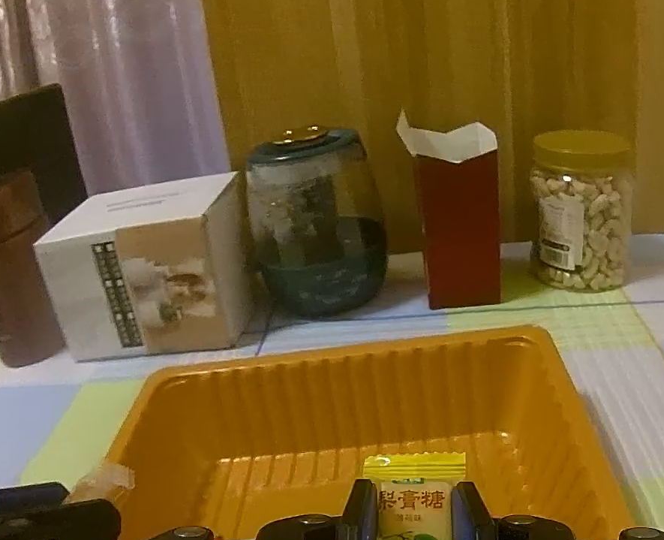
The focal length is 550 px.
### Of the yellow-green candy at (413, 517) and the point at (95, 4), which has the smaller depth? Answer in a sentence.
Between the point at (95, 4) and the yellow-green candy at (413, 517), the nearer to the camera turns out to be the yellow-green candy at (413, 517).

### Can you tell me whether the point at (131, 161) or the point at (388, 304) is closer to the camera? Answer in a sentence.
Depth-wise, of the point at (131, 161) and the point at (388, 304), the nearer is the point at (388, 304).

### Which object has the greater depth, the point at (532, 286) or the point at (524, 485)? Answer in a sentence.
Of the two, the point at (532, 286) and the point at (524, 485), the farther is the point at (532, 286).

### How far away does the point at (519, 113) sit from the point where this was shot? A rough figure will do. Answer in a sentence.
The z-distance from the camera to the point at (519, 113) is 0.55 meters.

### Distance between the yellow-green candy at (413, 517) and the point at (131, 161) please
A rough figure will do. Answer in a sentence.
distance from the yellow-green candy at (413, 517) to the point at (131, 161) is roughly 1.54 meters

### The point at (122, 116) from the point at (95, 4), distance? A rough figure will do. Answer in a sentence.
The point at (122, 116) and the point at (95, 4) sit about 0.34 meters from each other.

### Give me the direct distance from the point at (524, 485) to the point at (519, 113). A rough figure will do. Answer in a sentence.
In the real scene, the point at (524, 485) and the point at (519, 113) are separated by 0.39 meters, point to point.

